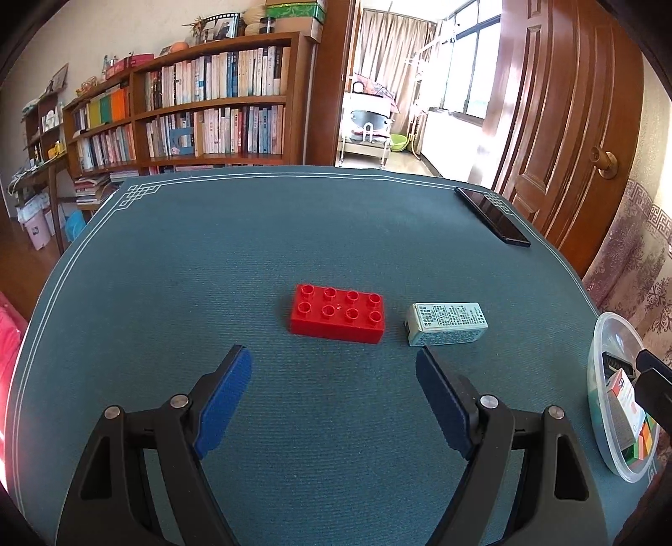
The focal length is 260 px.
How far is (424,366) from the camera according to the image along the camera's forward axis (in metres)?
0.103

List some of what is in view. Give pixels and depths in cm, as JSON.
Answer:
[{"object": "teal table mat", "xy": [251, 252], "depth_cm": 23.6}, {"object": "black phone", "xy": [490, 215], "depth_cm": 35.8}, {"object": "red building brick", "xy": [337, 313], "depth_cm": 17.3}, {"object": "small pale printed box", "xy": [445, 323], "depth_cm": 17.0}]

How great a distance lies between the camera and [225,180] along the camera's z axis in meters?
0.347

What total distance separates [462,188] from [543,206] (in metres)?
0.456

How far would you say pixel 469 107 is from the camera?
7.088 feet

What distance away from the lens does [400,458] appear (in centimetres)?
12.3

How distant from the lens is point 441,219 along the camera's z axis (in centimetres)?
33.1

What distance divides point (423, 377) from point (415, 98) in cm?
475.8

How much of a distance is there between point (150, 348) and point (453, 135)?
3.572m

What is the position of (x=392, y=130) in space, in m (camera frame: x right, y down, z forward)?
(1.037, -2.569, 3.815)

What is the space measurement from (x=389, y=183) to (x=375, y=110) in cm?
402.6

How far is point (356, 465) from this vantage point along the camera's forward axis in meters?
0.119

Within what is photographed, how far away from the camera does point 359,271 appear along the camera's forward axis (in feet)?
0.766

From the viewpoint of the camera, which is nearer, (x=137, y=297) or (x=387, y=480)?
(x=387, y=480)

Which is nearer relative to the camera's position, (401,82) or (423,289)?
(423,289)

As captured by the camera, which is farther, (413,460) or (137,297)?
(137,297)

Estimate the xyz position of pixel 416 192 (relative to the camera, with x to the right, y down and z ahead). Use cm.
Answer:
(13.5, -14.1, 38.3)

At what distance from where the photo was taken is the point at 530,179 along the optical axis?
0.649m
